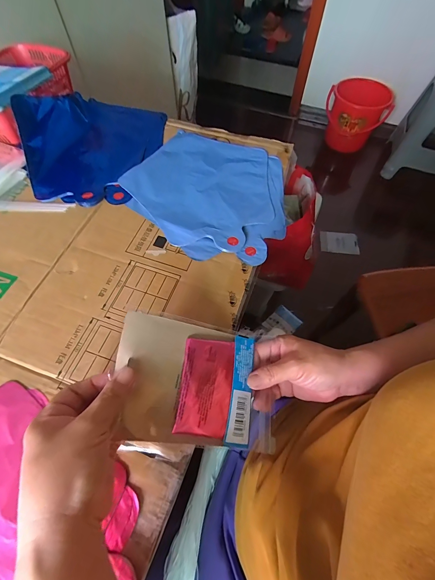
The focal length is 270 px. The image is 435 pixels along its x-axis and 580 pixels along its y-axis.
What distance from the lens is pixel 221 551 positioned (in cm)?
35.5

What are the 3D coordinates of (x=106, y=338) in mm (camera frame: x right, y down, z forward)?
(-128, 56, 318)

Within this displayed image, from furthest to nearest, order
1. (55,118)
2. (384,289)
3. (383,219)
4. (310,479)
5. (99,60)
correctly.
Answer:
(383,219) > (99,60) > (384,289) > (55,118) > (310,479)

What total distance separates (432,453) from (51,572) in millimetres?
229

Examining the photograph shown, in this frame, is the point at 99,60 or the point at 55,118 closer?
the point at 55,118

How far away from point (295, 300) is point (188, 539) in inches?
36.33

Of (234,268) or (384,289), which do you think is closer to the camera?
(234,268)

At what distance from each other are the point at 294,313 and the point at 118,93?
124.6 cm

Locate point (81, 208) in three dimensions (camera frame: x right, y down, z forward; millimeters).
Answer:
(-201, -120, 406)

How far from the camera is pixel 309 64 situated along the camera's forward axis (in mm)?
1539

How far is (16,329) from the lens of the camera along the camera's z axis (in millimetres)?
319

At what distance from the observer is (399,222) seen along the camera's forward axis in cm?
174.0

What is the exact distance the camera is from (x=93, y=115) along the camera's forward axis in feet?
1.73

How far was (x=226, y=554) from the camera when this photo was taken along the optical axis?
35.1cm

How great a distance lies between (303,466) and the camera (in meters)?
0.29

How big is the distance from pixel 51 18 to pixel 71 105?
0.30 metres

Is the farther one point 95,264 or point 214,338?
point 95,264

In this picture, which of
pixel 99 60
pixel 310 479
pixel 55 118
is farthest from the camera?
pixel 99 60

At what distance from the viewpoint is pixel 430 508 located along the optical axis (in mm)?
150

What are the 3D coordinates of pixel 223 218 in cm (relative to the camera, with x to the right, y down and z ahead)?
(0.8, -10.4, 40.0)

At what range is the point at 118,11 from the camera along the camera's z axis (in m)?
0.93

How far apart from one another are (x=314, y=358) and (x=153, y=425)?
0.580 ft

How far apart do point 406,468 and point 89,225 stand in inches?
16.72
